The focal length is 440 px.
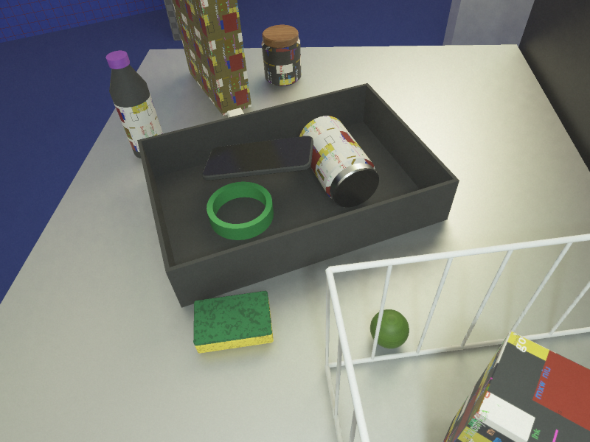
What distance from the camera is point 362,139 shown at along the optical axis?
751mm

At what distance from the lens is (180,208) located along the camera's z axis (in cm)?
65.9

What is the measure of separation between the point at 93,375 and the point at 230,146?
0.36 metres

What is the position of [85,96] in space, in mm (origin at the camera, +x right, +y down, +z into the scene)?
(-1094, -652, 2308)

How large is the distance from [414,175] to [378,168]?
6.1cm

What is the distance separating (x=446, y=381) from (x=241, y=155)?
400 millimetres

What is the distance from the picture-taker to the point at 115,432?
45.2 centimetres

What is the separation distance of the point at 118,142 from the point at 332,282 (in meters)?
0.59

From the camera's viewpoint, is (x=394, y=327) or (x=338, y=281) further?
(x=338, y=281)

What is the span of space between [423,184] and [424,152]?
0.05m

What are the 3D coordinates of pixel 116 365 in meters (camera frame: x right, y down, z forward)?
(-0.201, 0.163, 0.501)

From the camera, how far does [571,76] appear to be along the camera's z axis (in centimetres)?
75.4

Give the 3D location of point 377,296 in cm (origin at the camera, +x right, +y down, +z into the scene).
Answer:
(10.2, 9.3, 54.6)

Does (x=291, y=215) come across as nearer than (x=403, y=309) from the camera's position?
No

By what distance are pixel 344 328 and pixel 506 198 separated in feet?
1.45

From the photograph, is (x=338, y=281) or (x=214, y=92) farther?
(x=214, y=92)

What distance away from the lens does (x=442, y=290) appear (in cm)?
54.7

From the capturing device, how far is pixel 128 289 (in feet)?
1.87

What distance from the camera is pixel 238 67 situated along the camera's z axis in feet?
2.53

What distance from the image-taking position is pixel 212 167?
638 mm

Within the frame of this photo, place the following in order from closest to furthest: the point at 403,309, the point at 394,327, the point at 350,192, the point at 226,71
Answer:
the point at 394,327 < the point at 403,309 < the point at 350,192 < the point at 226,71

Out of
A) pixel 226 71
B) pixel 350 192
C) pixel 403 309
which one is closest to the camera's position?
pixel 403 309

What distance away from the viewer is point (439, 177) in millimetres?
604
